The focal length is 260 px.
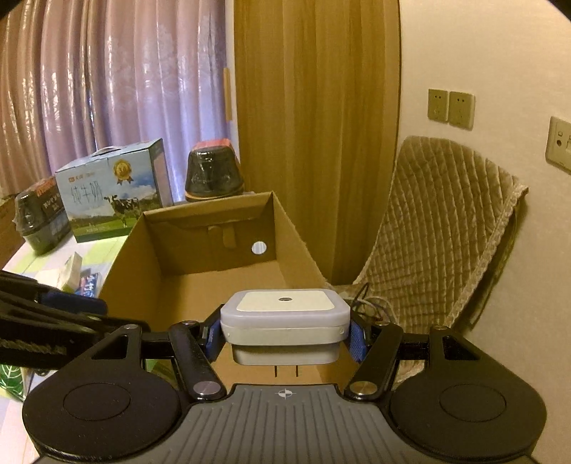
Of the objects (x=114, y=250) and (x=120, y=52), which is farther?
(x=120, y=52)

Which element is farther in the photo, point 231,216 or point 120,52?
point 120,52

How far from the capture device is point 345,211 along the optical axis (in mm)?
857

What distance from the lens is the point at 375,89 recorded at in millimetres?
658

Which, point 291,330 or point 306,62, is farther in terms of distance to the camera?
point 306,62

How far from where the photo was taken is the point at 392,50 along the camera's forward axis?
59.5cm

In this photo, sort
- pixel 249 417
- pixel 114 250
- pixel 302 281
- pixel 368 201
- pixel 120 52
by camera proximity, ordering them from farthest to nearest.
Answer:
pixel 120 52
pixel 368 201
pixel 114 250
pixel 302 281
pixel 249 417

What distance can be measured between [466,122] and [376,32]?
1.253 ft

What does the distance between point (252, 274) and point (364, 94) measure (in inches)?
24.03

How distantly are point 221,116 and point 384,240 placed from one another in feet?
3.48

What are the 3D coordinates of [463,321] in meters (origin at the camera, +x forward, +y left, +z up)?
(0.554, -0.457, -0.189)

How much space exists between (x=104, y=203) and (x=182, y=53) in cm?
108.7

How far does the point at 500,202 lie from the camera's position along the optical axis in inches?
14.53

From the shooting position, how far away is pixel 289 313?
10.7 centimetres

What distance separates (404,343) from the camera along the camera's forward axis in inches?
3.27

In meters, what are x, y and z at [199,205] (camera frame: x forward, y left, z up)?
(0.379, 0.125, 0.062)

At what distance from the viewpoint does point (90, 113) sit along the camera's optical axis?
1.08 m

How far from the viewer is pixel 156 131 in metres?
1.27

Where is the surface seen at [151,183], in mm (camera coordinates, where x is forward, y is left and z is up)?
(516, 284, 135)

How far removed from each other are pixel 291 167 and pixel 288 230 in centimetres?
46.5

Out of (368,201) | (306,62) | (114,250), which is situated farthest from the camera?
(368,201)

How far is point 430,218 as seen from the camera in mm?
585

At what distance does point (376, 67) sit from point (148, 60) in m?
1.19
